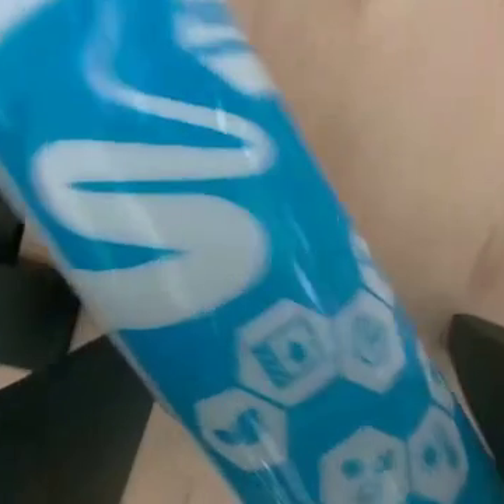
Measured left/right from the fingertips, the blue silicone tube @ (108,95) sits three centimetres left.
